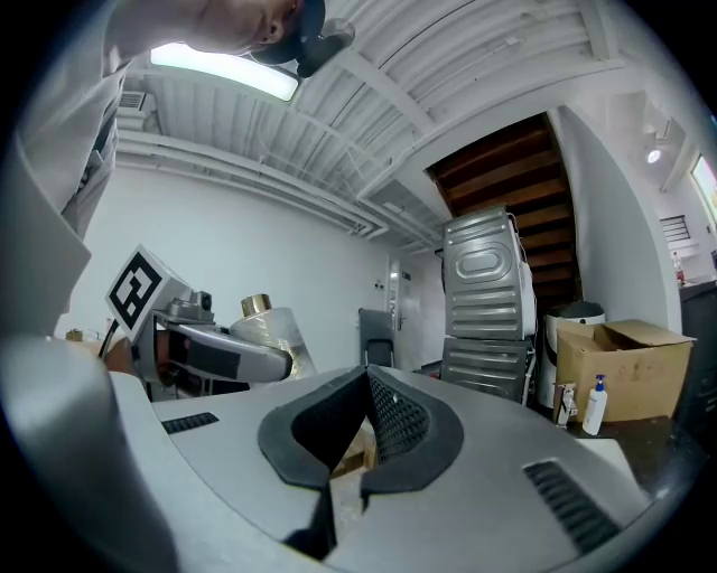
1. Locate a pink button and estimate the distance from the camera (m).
Not in view.
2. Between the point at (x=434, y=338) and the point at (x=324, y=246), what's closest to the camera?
The point at (x=324, y=246).
